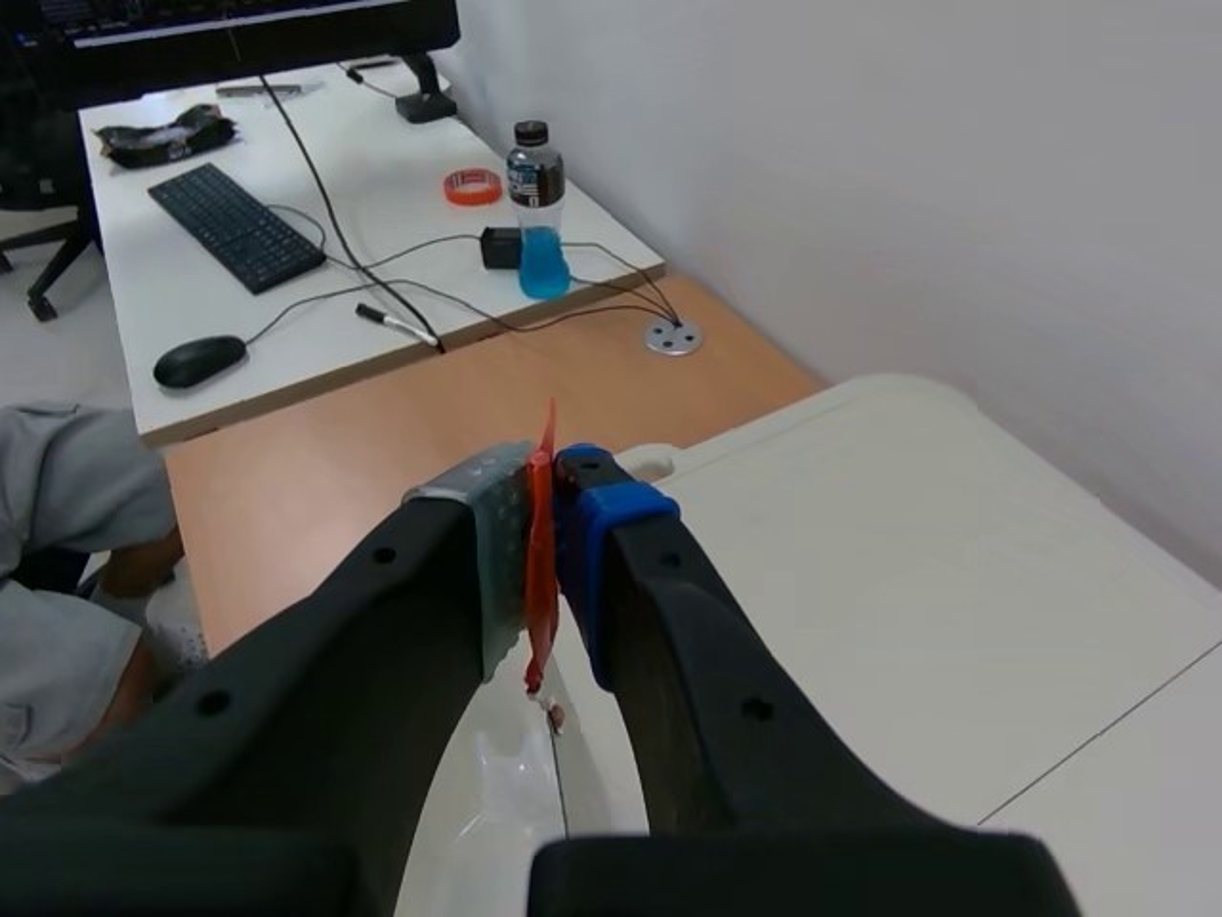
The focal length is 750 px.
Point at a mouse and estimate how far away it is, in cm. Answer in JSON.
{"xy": [201, 362], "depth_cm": 89.1}
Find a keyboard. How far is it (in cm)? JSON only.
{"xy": [239, 224], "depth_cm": 112.7}
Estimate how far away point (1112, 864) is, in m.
0.33
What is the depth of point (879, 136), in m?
0.68
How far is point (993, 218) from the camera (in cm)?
60.4
